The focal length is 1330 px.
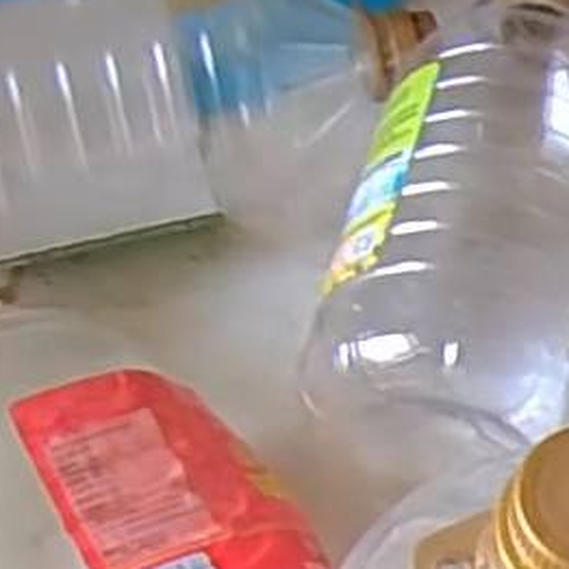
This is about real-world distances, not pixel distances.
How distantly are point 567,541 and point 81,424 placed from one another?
324 millimetres

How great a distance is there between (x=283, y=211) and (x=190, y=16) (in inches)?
5.06

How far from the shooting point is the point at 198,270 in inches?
30.14

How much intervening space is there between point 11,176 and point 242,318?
0.486 ft

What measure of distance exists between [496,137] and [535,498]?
1.135 ft

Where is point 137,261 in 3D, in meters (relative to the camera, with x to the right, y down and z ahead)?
(-0.082, -0.013, 0.761)

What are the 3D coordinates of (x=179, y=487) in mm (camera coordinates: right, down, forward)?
(-45, 87, 581)

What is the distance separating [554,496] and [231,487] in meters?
0.299

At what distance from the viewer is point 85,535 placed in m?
0.553

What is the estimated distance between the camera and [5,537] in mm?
606

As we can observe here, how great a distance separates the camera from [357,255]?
610mm

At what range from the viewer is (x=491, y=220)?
60.0cm

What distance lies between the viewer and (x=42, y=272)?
0.752 m

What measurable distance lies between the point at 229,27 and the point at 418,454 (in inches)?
11.80

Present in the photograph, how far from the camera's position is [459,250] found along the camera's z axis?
0.589 meters

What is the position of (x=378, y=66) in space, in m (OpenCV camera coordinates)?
(0.054, -0.125, 0.758)

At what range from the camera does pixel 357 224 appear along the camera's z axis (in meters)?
0.628

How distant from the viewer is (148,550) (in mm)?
554
